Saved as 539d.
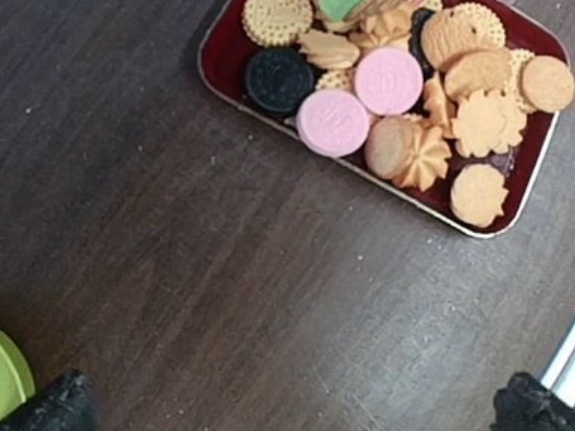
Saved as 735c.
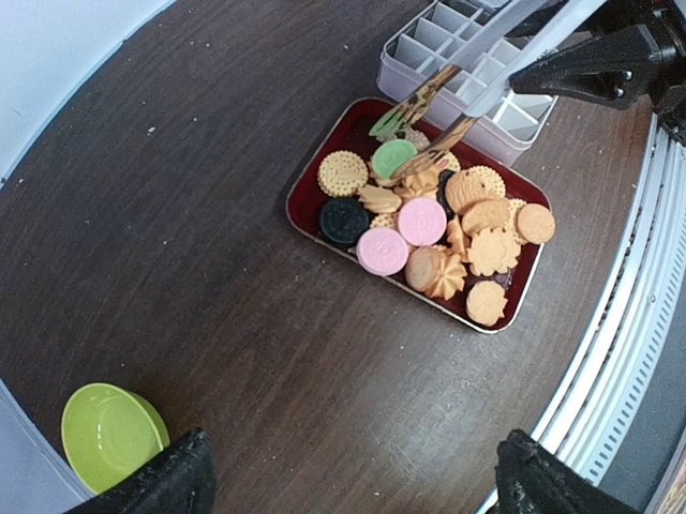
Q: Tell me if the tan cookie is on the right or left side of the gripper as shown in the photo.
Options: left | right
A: right
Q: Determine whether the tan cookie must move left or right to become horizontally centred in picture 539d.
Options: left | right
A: left
